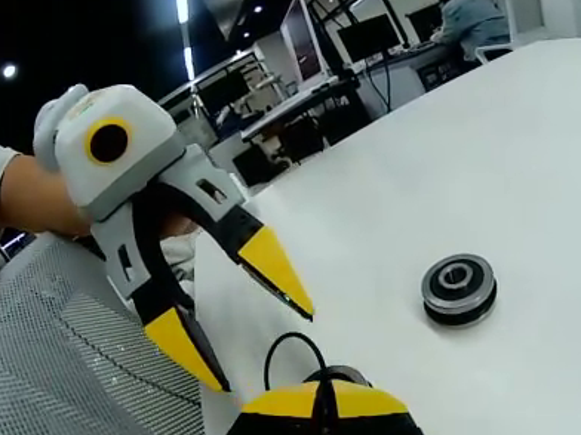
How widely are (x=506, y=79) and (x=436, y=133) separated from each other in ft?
0.92

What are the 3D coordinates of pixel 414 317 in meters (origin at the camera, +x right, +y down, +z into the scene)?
(0.073, 0.059, 0.169)

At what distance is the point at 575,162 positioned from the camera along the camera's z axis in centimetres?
18.5

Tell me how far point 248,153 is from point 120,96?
3789 millimetres

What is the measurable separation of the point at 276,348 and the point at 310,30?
0.70 metres

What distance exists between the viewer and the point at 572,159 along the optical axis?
7.44 inches

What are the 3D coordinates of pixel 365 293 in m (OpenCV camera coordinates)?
(0.052, 0.053, 0.211)

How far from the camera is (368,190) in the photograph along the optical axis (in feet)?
1.17

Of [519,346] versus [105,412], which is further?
[105,412]

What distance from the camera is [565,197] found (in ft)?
0.54

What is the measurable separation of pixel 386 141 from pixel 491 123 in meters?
0.18

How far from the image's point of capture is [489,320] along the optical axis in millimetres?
135

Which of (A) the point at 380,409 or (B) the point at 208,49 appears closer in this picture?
(A) the point at 380,409

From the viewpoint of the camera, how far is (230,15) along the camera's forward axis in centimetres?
79.4

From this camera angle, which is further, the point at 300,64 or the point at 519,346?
the point at 300,64

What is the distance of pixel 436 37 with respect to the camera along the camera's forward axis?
1.73 m

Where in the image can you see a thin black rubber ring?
(292, 351)

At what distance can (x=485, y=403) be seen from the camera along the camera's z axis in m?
0.10
